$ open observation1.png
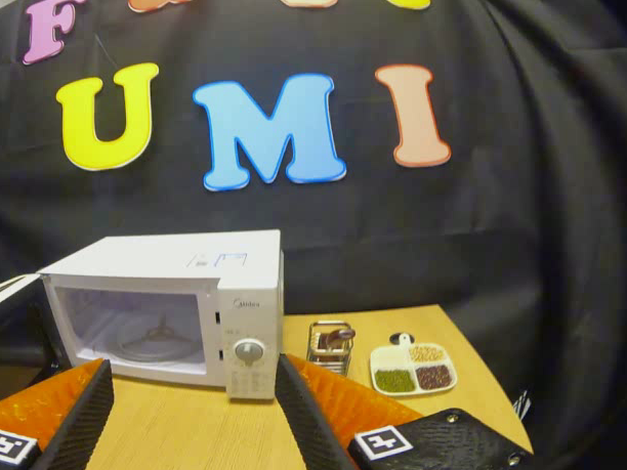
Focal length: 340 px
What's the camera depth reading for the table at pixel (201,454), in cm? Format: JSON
{"result_cm": 33.7}
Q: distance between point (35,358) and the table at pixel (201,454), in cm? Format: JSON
{"result_cm": 31.7}
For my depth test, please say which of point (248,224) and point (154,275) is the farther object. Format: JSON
{"result": "point (248,224)"}
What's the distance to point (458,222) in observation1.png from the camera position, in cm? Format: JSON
{"result_cm": 81.8}
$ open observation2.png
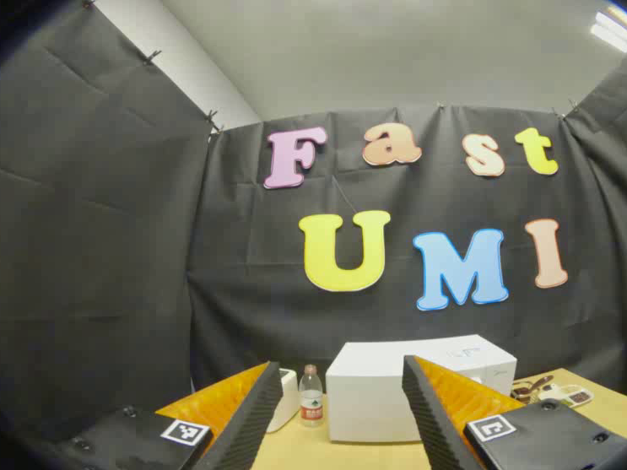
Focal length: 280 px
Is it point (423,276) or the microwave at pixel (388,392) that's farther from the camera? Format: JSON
{"result": "point (423,276)"}
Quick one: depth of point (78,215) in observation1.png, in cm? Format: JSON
{"result_cm": 71.8}
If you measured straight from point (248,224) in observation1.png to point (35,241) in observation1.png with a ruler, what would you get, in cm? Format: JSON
{"result_cm": 65.0}
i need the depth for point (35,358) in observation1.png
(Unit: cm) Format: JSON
{"result_cm": 34.8}
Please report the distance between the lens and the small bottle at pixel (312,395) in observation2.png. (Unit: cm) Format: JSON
{"result_cm": 65.9}
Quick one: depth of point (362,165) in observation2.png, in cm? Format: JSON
{"result_cm": 115.5}
